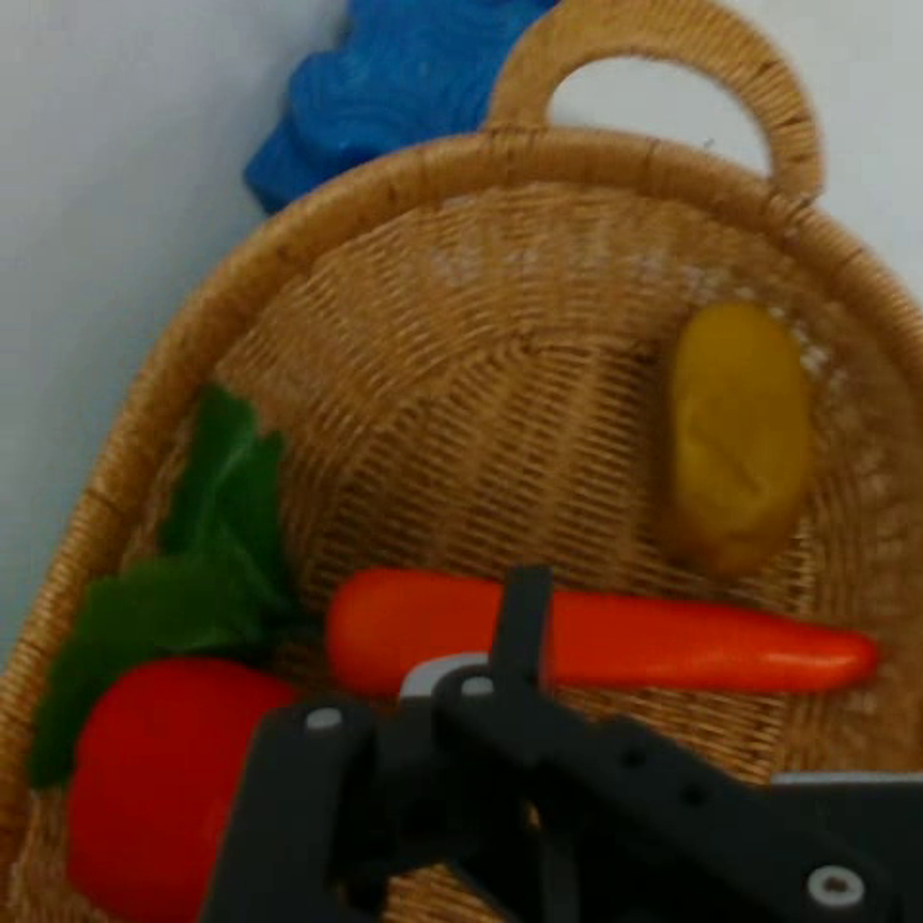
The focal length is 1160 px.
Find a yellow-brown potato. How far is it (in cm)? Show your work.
Position in the image: (737, 414)
Edge pixels: (735, 576), (745, 303)
Size in the image = sqrt((745 - 735)^2 + (576 - 303)^2) = 273 px
Actual size ≈ 8.8 cm
Distance from the camera = focal length * actual size / size in the image = 1160 * 8.8 / 273 = 37.4 cm
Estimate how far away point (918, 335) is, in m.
0.351
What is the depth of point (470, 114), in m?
0.573
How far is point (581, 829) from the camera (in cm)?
11.5
